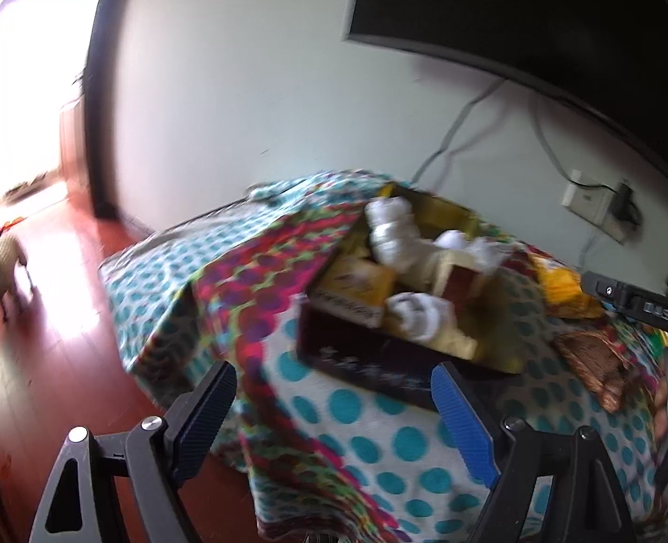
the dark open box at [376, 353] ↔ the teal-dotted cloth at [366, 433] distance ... 55 millimetres
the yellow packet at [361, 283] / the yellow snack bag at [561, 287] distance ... 315 millimetres
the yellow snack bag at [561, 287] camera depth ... 315 millimetres
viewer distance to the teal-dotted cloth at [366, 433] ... 164 millimetres
